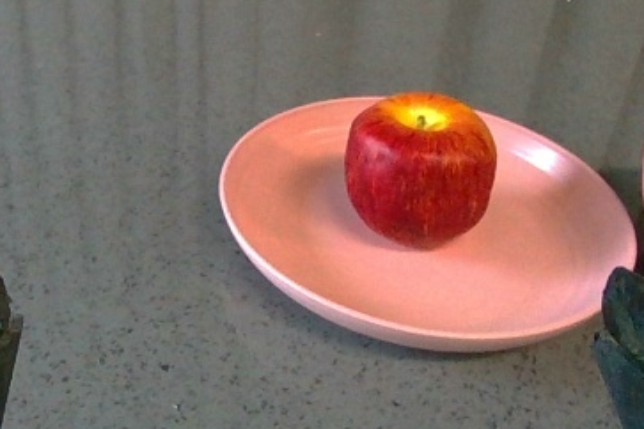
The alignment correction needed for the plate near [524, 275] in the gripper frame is 12.9 centimetres right and 15.5 centimetres down.
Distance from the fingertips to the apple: 22.2 centimetres.
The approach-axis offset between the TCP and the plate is 17.5 centimetres.
